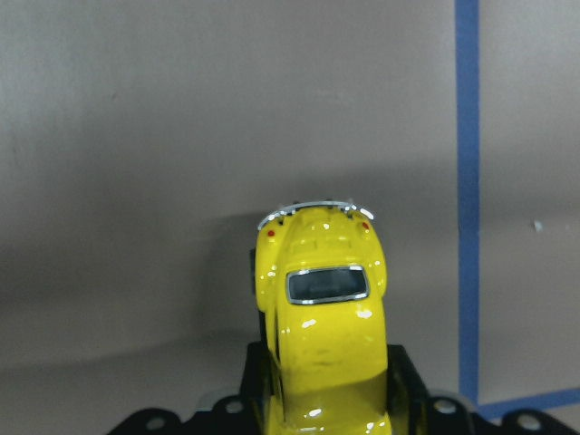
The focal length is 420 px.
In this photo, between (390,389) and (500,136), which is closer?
(390,389)

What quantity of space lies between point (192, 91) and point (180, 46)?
0.65 inches

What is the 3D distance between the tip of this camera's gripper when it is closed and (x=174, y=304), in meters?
0.068

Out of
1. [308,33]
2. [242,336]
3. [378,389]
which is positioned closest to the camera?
[378,389]

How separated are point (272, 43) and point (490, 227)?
12.2 centimetres

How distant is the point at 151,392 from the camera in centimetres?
18.5

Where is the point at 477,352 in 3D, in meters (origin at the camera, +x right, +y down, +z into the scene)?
(0.088, 0.064, 0.201)

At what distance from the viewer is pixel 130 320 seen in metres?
0.177

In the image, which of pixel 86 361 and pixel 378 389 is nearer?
pixel 378 389

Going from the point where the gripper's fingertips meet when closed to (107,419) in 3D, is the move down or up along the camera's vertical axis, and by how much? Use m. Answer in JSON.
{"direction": "down", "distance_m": 0.031}

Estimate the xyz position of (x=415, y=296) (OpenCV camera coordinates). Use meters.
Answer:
(0.056, 0.035, 0.190)

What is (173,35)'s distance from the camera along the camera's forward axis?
0.155 m

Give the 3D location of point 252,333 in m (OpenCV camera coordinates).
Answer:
(-0.018, 0.050, 0.185)

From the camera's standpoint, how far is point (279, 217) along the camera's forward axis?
146 millimetres

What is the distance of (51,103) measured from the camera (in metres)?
0.155

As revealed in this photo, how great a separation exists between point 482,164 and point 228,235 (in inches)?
4.40

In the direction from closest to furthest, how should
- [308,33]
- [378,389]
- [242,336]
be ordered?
[378,389], [308,33], [242,336]

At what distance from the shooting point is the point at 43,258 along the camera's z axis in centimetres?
16.7

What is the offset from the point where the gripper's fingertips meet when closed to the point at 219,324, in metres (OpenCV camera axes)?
(-0.044, -0.012, 0.022)

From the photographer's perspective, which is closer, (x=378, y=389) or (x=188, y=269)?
(x=378, y=389)

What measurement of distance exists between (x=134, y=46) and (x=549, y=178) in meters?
0.180

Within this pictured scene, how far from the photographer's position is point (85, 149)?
15.9cm

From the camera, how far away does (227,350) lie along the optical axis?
0.607 feet

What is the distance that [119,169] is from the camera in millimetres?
163

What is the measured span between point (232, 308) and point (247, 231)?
0.035m

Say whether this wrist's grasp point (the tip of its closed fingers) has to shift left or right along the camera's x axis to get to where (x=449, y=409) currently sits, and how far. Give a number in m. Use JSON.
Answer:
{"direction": "right", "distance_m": 0.027}

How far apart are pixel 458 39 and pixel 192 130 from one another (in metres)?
0.111
